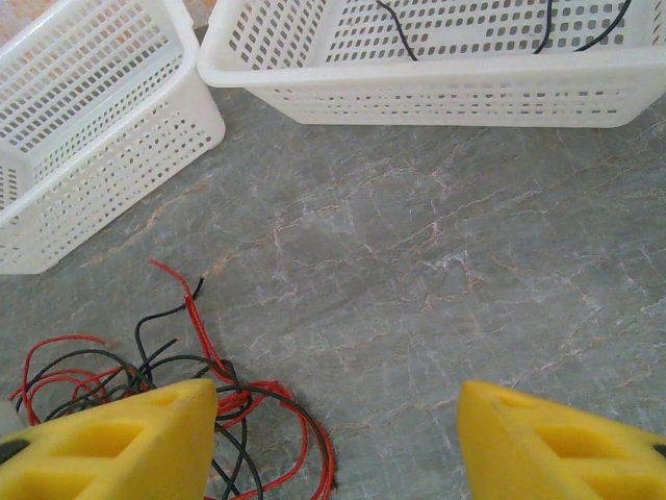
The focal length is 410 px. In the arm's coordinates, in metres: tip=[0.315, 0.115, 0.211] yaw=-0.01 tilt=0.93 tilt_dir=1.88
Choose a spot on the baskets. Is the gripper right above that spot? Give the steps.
Baskets: pixel (437, 99)
Going straight down, the gripper lands at: (456, 416)
Gap right in the image ≈ 0.019 m (measured in the arm's xy plane; from this camera angle, the point appears left of the landing spot)
Gap up in the image ≈ 0.198 m
Image right, in the arm's axes = (cos(yaw), sin(yaw)) = (cos(-0.01), sin(-0.01)) = (1.000, -0.010)
Image up, in the arm's axes = (-sin(yaw), cos(yaw)) = (0.010, 1.000)
Move = gap right × image right + gap up × image up = 0.019 × (1.000, -0.010) + 0.198 × (0.010, 1.000) = (0.021, 0.198) m
New position = tip + move = (0.315, 0.115) + (0.021, 0.198) = (0.336, 0.313) m
Length of the move = √(0.021² + 0.198²) = 0.199 m
Lined up (within 0.02 m)? 0.199 ≥ 0.02, so no
